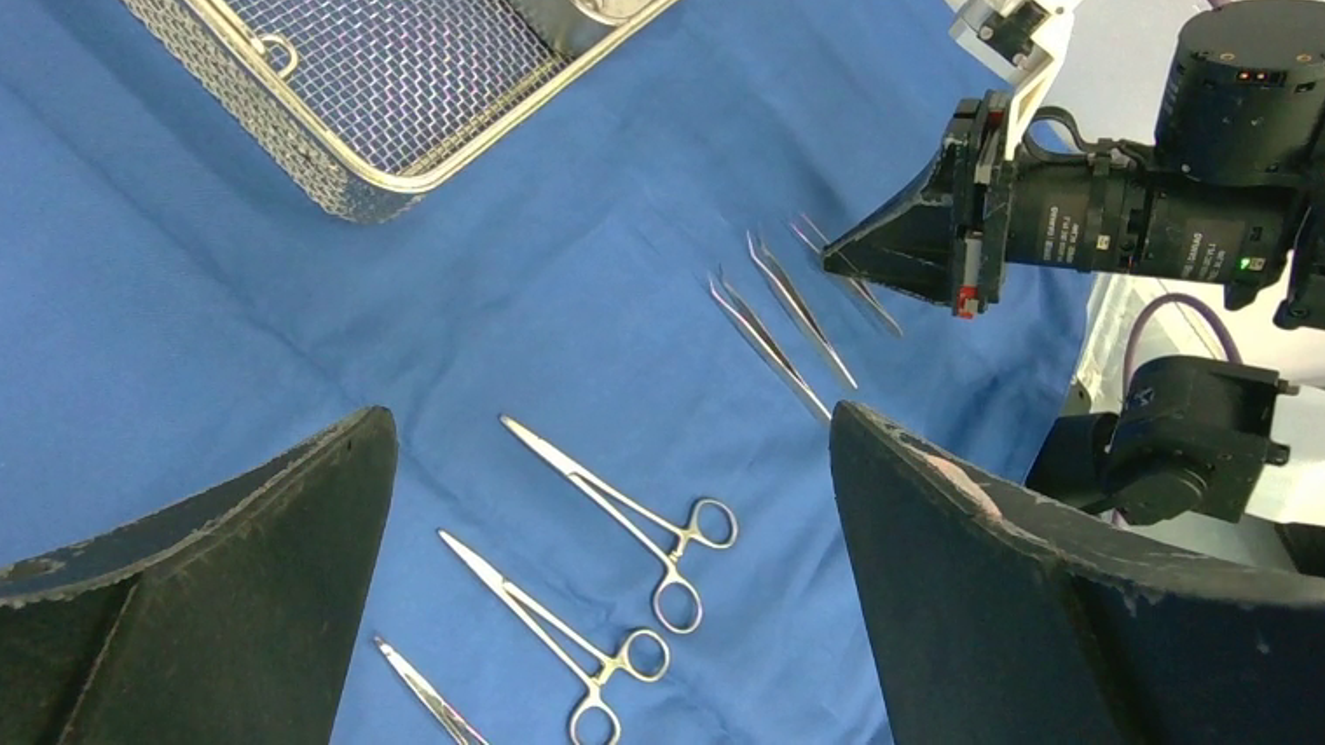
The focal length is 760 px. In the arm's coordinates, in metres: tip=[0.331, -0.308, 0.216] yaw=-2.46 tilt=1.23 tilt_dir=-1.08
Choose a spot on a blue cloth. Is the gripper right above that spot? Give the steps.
Blue cloth: at (137, 321)
Spot straight below the gripper: (396, 496)
Error right in the image: about -0.103 m
Error up in the image: about 0.062 m
Image right, in the arm's axes = (cos(yaw), sin(yaw)) = (cos(-2.46), sin(-2.46)) = (-0.777, -0.630)
Image up, in the arm's axes = (-sin(yaw), cos(yaw)) = (0.630, -0.777)
Move = error right * image right + error up * image up = -0.103 * (-0.777, -0.630) + 0.062 * (0.630, -0.777) = (0.119, 0.017) m
Goal = tip + move = (0.331, -0.308) + (0.119, 0.017) = (0.450, -0.291) m
Length of the move = sqrt(0.119^2 + 0.017^2) = 0.120 m
Lined up (within 0.02 m)? 0.120 >= 0.02, so no
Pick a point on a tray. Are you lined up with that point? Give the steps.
Tray: at (377, 28)
Spot straight below the gripper: (396, 496)
Error right in the image: about -0.028 m
Error up in the image: about 0.217 m
Image right, in the arm's axes = (cos(yaw), sin(yaw)) = (cos(-2.46), sin(-2.46)) = (-0.777, -0.630)
Image up, in the arm's axes = (-sin(yaw), cos(yaw)) = (0.630, -0.777)
Move = error right * image right + error up * image up = -0.028 * (-0.777, -0.630) + 0.217 * (0.630, -0.777) = (0.158, -0.151) m
Goal = tip + move = (0.331, -0.308) + (0.158, -0.151) = (0.489, -0.459) m
Length of the move = sqrt(0.158^2 + (-0.151)^2) = 0.219 m
Lined up (within 0.02 m)? 0.219 >= 0.02, so no
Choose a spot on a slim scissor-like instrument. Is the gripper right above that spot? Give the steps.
Slim scissor-like instrument: at (589, 484)
Spot straight below the gripper: (396, 496)
Error right in the image: about 0.090 m
Error up in the image: about 0.009 m
Image right, in the arm's axes = (cos(yaw), sin(yaw)) = (cos(-2.46), sin(-2.46)) = (-0.777, -0.630)
Image up, in the arm's axes = (-sin(yaw), cos(yaw)) = (0.630, -0.777)
Move = error right * image right + error up * image up = 0.090 * (-0.777, -0.630) + 0.009 * (0.630, -0.777) = (-0.064, -0.064) m
Goal = tip + move = (0.331, -0.308) + (-0.064, -0.064) = (0.267, -0.372) m
Length of the move = sqrt((-0.064)^2 + (-0.064)^2) = 0.091 m
Lined up (within 0.02 m)? 0.091 >= 0.02, so no
